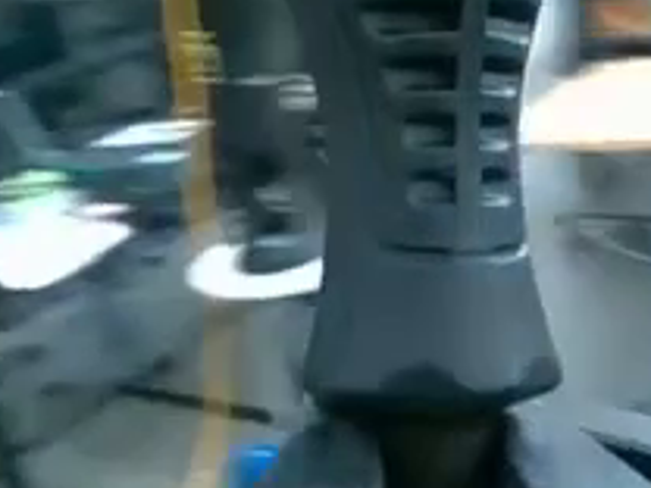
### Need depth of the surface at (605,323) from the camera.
I'd say 111.9 in.

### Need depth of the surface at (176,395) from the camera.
I'd say 119.6 in.

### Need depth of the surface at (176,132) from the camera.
I'd say 110.1 in.

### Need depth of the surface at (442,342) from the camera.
I'd say 3.6 in.

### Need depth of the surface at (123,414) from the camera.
I'd say 117.7 in.

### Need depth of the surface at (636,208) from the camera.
I'd say 134.2 in.

